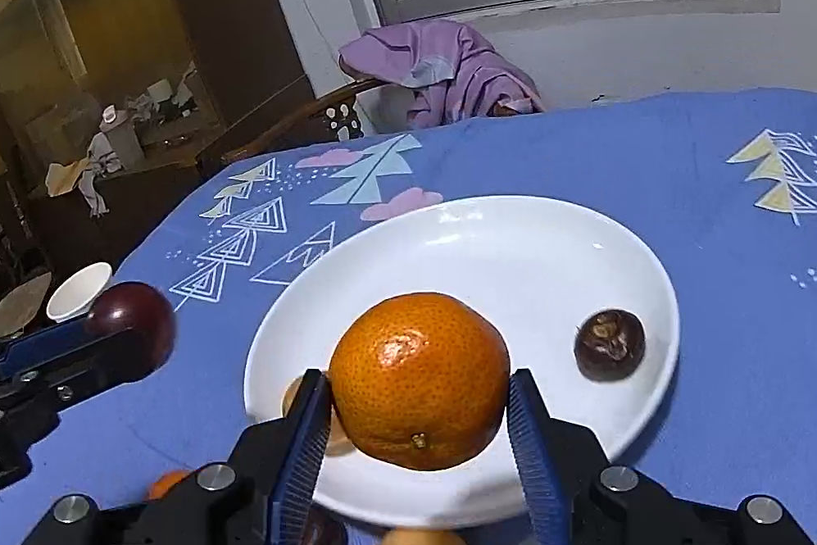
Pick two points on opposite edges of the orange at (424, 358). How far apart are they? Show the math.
True span ~ 4.3 cm
Opposite edges: (393, 464), (444, 295)
Span in the image = sqrt((444 - 393)**2 + (464 - 295)**2) = 177 px
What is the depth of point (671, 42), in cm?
110.8
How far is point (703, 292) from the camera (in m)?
0.29
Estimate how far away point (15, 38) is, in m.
1.23
